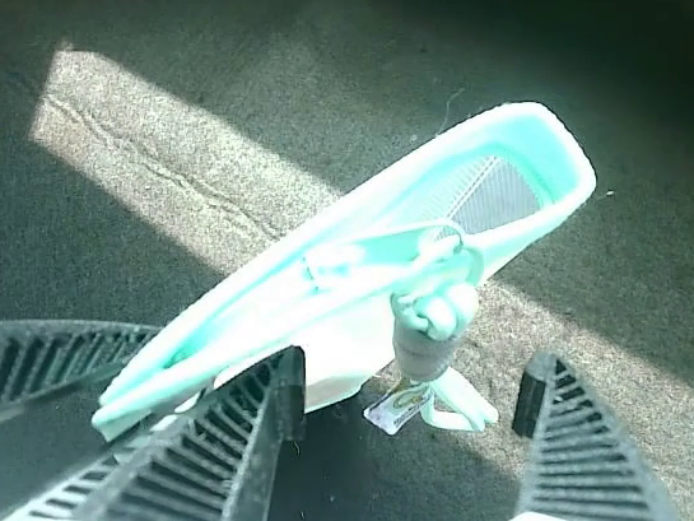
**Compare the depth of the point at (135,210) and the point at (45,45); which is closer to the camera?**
point at (135,210)

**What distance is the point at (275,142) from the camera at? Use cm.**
39.6

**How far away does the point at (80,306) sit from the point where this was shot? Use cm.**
35.9

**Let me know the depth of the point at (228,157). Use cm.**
39.5

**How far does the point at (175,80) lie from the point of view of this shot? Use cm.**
42.8

